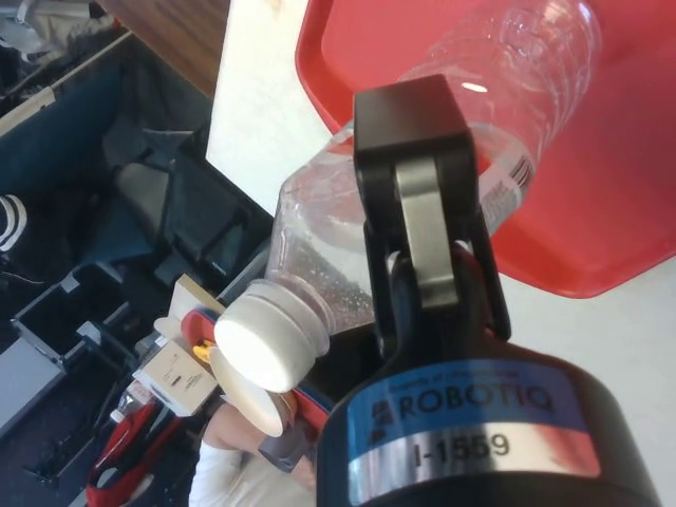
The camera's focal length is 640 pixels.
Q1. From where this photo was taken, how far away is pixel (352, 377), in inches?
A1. 66.4 inches from the camera.

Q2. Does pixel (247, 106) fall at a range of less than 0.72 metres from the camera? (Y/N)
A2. Y

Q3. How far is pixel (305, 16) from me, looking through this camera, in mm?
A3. Depth: 405 millimetres.

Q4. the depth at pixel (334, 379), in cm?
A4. Close to 164.0 centimetres.

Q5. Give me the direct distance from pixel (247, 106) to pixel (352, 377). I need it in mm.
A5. 1223 millimetres

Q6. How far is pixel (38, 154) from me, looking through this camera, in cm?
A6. Close to 179.8 centimetres.

